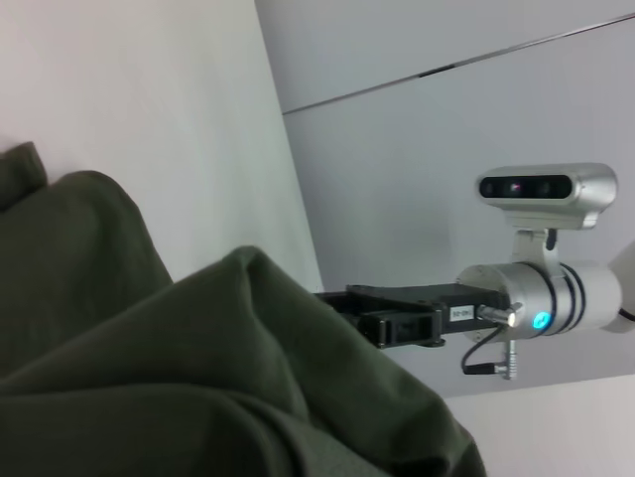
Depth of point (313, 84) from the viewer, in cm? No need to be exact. approx. 72 centimeters
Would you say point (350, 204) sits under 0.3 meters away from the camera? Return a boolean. false
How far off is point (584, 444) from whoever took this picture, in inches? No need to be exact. approx. 39 inches
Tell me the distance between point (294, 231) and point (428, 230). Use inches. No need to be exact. approx. 6 inches
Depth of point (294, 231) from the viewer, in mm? approx. 667 millimeters
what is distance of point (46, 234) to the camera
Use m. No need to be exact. approx. 0.28 meters
